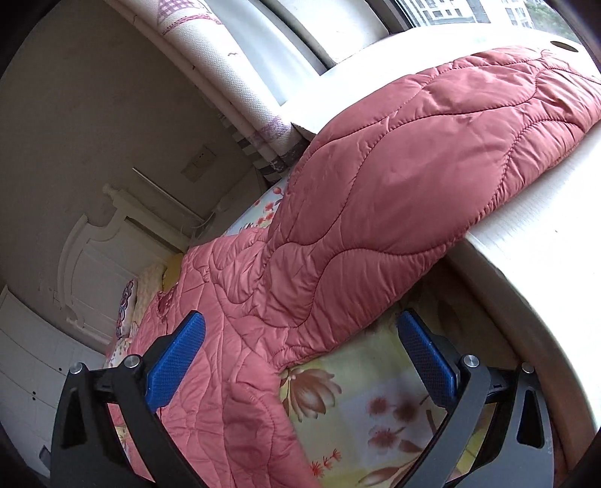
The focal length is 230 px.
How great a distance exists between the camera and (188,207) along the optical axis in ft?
3.51

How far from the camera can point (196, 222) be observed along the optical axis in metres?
1.07

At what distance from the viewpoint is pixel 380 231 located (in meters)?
0.11

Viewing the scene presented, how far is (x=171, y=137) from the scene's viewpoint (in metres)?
0.85

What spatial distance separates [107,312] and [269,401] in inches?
72.44

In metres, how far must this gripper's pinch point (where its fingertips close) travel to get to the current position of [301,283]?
0.04

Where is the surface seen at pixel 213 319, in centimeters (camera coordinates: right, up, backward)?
(-9.8, -7.9, -23.5)

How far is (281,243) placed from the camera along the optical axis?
19.5 cm

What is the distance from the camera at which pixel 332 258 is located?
0.478 ft

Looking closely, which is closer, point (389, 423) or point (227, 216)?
point (389, 423)

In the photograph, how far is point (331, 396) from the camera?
0.14 m

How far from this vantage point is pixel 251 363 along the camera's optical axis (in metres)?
0.16

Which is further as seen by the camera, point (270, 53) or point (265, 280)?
point (270, 53)

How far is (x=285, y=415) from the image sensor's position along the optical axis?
13.6cm

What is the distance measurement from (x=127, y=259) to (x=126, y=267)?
0.07 meters

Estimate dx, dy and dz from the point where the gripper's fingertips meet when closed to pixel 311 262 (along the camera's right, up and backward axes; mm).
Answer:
(6, 27, -33)

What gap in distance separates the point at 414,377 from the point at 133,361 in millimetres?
145

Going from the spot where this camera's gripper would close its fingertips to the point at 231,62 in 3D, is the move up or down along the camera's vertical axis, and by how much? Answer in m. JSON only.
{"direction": "up", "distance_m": 0.319}

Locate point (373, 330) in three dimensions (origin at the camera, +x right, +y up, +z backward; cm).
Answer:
(4.9, -5.7, -14.8)

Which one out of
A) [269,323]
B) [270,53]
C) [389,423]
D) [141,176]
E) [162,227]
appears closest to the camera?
[389,423]

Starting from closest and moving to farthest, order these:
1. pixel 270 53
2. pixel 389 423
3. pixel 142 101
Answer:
pixel 389 423 < pixel 270 53 < pixel 142 101

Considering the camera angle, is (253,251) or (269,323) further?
(253,251)

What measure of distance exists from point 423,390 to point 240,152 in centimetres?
111.0

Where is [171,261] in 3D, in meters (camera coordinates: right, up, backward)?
(-0.683, -0.070, -1.082)

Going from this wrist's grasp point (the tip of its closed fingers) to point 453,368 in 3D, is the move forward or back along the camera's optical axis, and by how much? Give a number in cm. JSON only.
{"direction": "back", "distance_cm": 6.9}

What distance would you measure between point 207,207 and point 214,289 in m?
0.95
